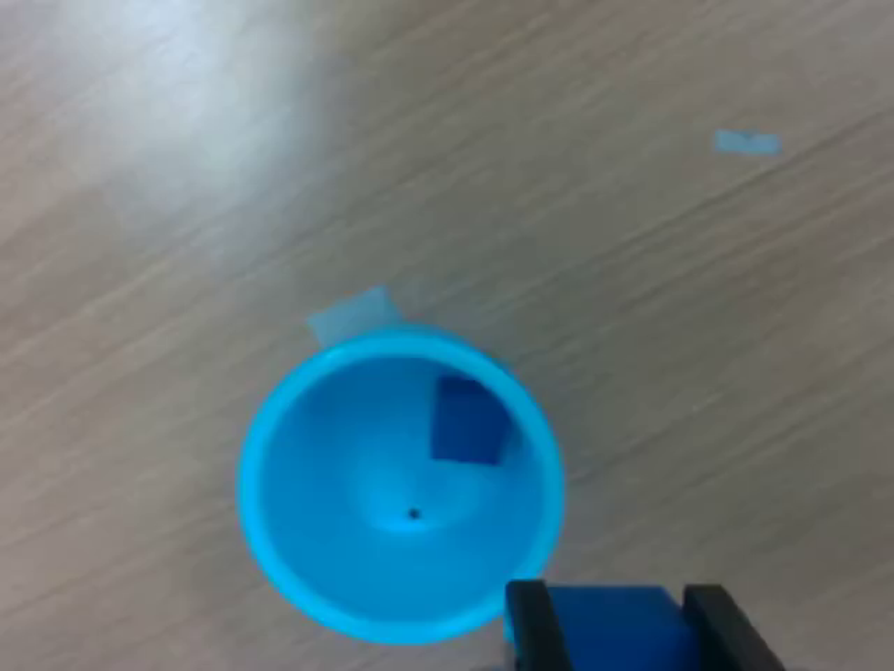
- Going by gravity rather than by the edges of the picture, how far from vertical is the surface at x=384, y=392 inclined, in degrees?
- 83 deg
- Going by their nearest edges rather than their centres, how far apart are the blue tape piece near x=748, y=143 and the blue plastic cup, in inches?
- 4.5 inches
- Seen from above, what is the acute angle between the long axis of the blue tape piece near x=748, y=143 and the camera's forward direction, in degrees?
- 83 deg
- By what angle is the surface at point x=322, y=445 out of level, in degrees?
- 69 deg
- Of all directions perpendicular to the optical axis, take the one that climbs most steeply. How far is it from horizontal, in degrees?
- 10 deg
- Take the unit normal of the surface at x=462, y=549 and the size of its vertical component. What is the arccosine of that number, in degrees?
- 84 deg
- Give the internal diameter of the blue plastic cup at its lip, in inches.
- 3.6 inches
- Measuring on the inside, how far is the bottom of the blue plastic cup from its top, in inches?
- 2.9 inches
